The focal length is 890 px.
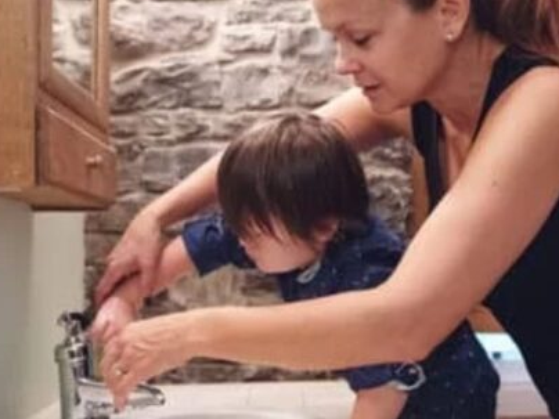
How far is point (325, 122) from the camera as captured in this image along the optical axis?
1.24m

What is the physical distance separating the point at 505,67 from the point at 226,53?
42.9 inches

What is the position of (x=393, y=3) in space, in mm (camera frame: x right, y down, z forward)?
(117, -211, 900)

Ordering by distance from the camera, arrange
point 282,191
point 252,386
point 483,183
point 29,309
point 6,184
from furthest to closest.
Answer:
point 252,386 > point 29,309 > point 282,191 > point 6,184 > point 483,183

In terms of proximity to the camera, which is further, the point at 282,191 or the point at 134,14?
the point at 134,14

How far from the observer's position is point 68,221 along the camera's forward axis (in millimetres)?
1655

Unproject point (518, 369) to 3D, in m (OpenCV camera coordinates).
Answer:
(0.56, 0.38, 2.07)

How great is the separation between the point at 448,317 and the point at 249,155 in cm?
47

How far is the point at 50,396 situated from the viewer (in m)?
1.52

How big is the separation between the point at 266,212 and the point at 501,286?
1.11 feet

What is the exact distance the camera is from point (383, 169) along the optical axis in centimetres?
187

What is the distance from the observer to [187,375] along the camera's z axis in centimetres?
183

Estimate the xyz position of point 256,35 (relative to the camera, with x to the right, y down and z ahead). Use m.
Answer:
(-0.05, -0.37, 1.90)

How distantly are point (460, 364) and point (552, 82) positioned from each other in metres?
0.47

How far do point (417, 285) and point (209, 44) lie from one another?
4.02ft

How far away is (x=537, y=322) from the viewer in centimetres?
95

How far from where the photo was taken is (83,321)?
1.19m

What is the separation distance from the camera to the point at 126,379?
2.95 ft

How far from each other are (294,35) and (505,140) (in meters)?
1.16

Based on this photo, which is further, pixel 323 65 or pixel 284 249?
pixel 323 65

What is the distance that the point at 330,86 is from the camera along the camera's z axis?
1890 mm

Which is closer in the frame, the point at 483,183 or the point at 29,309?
the point at 483,183

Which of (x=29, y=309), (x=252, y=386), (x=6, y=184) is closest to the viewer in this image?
(x=6, y=184)
